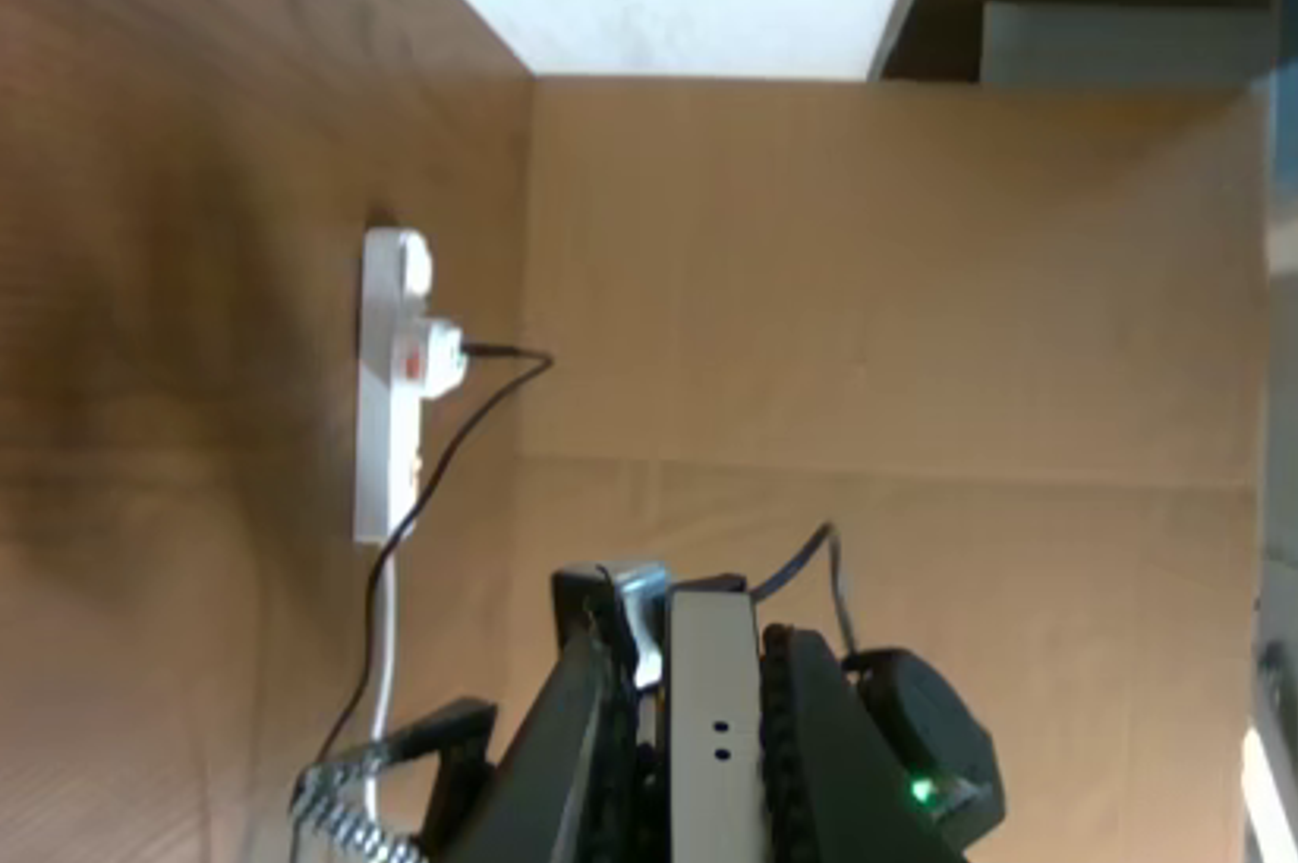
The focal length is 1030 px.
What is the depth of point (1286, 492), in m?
3.082
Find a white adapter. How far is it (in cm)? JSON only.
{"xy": [411, 341], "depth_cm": 65.3}
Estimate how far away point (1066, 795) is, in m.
1.044
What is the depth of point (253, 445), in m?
0.534
